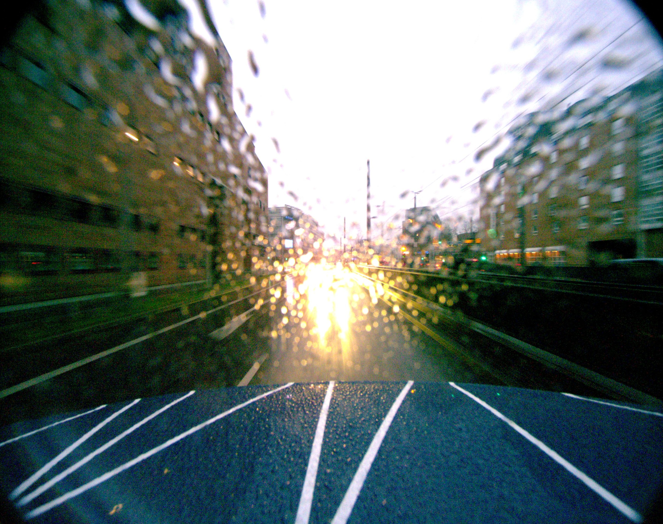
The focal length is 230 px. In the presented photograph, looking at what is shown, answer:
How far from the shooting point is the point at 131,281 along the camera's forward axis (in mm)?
8147

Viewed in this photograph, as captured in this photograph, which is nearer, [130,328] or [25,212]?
[130,328]

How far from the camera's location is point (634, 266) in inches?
437

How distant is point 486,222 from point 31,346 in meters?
65.1

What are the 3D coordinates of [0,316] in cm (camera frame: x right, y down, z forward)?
(-1002, 156, 701)

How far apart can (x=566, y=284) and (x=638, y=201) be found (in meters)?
28.0

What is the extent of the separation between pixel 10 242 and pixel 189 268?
8843 mm

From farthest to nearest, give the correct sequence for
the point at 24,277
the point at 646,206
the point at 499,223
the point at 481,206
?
1. the point at 481,206
2. the point at 499,223
3. the point at 646,206
4. the point at 24,277

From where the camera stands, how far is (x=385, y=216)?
15.5m

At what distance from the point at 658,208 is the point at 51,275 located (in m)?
48.3

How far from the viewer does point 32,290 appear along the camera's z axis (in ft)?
25.5

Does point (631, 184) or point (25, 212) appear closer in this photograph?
point (25, 212)

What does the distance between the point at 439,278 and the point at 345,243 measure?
2441 cm

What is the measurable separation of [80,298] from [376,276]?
13.1 meters

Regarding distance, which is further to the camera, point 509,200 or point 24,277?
point 509,200

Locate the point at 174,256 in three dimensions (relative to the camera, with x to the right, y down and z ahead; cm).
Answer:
(-988, -51, 1451)

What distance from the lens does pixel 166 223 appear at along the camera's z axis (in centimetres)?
1381

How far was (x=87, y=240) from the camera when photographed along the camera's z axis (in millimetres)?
9508

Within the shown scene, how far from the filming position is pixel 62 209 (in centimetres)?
861

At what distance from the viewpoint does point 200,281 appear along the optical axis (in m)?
17.2

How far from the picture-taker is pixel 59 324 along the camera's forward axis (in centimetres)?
647

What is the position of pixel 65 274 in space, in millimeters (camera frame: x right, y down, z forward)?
(-9998, 360, 8720)

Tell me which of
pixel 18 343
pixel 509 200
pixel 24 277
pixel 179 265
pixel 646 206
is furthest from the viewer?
pixel 509 200
